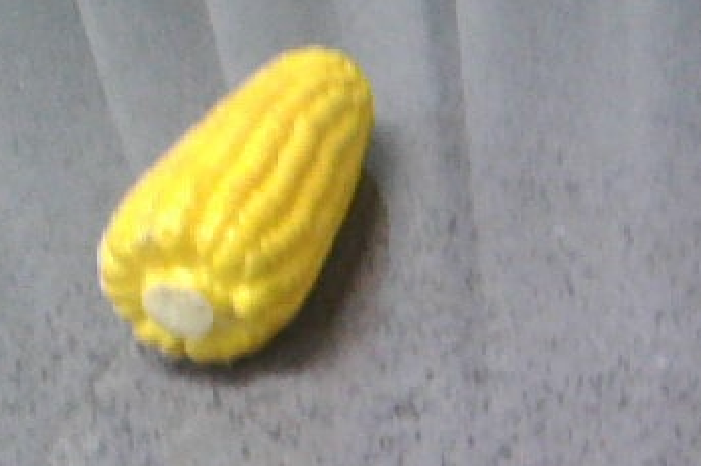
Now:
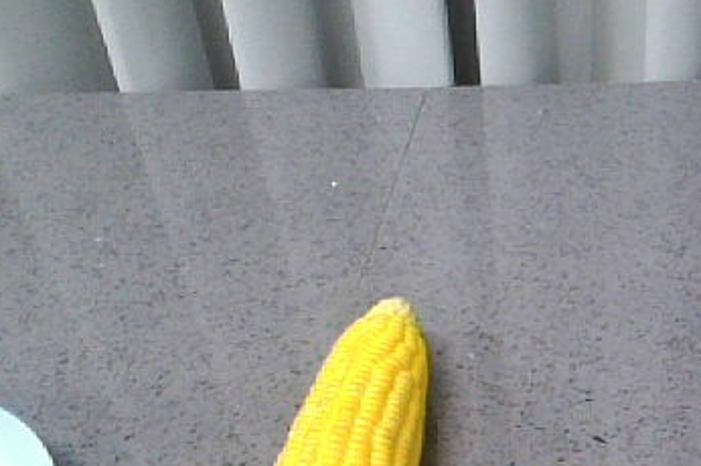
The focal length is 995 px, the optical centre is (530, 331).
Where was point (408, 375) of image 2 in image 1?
[345, 93]
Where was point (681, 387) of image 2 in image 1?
[666, 148]
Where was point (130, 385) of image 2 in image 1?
[34, 162]
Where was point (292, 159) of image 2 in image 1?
[244, 11]
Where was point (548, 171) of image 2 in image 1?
[520, 11]
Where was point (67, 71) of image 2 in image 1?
out of view
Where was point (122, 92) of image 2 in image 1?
out of view
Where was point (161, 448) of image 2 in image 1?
[59, 205]
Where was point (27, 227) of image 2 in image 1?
out of view
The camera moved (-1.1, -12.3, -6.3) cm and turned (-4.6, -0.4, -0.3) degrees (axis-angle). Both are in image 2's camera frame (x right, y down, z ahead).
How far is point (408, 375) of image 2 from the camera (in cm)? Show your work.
In image 1: (345, 93)
Lens distortion: small
Corrected for the turn = (345, 93) rotated by (4.6, 0.4, 0.3) degrees = (350, 6)
Parallax in y = 6 − 375 = -369 px
Pixels from centre = 6 − 331 = -325 px
Depth = (focal length × move down − pixels from centre × move ahead) / parallax = (995 × (-12.3) − (-325) × (-6.3)) / (-369) = (-12238.5 − 2047.5) / (-369) = -14286 / (-369) = 38.7 cm
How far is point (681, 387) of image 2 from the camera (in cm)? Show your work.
In image 1: (666, 148)
Lens distortion: small
Corrected for the turn = (666, 148) rotated by (4.6, 0.4, 0.3) degrees = (677, 65)
Parallax in y = 65 − 387 = -322 px
Pixels from centre = 65 − 331 = -266 px
Depth = (focal length × move down − pixels from centre × move ahead) / parallax = (995 × (-12.3) − (-266) × (-6.3)) / (-322) = (-12238.5 − 1675.8) / (-322) = -13914.3 / (-322) = 43.2 cm
